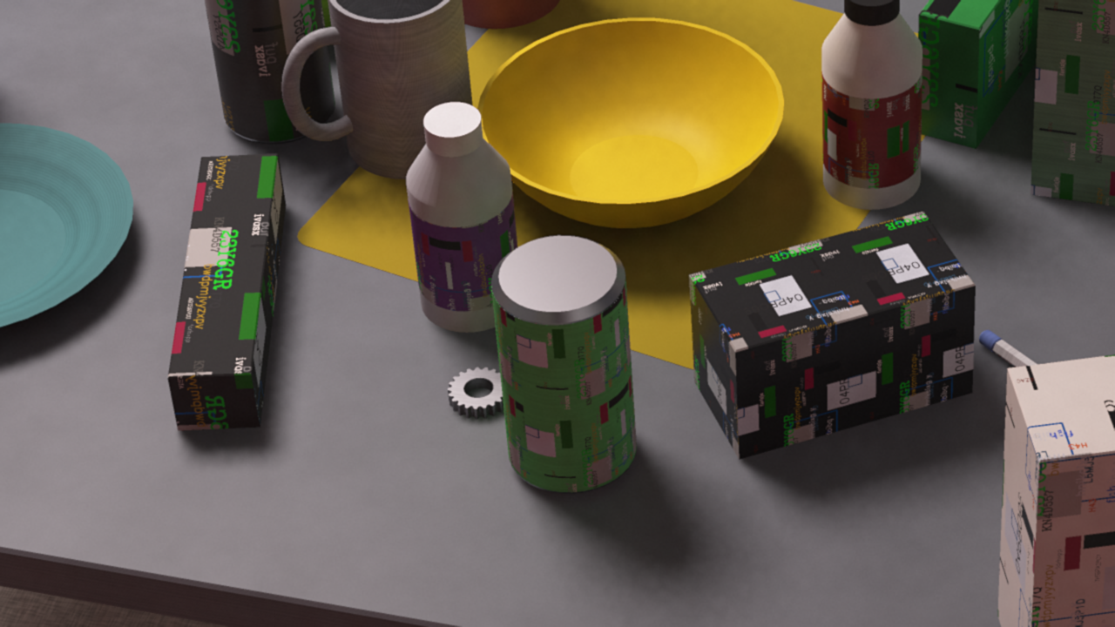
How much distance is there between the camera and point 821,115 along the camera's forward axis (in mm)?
1824

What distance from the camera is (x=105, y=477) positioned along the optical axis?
1630 mm

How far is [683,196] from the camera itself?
66.67 inches

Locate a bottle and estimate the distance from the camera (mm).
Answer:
[459, 219], 1647 mm

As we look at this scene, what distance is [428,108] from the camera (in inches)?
69.84

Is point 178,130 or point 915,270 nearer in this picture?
point 915,270

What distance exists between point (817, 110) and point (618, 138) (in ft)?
0.386

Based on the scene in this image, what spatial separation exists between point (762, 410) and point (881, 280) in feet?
0.293

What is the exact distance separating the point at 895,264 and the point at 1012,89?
0.258m

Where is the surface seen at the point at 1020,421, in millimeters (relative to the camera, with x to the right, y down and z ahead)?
(205, 48, 1395)

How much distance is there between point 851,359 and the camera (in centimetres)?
159.1

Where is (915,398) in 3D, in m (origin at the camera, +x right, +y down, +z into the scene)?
(0.184, 0.044, 1.623)

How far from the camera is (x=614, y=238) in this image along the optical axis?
1.751 m

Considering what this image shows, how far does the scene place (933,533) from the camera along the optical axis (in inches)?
61.44

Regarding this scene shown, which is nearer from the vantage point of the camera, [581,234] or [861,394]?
[861,394]

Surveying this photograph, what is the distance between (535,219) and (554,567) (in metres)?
0.274

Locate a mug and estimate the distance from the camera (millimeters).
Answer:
(385,77), 1756 millimeters

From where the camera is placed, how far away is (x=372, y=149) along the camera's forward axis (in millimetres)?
1796

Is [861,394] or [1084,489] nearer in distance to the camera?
[1084,489]
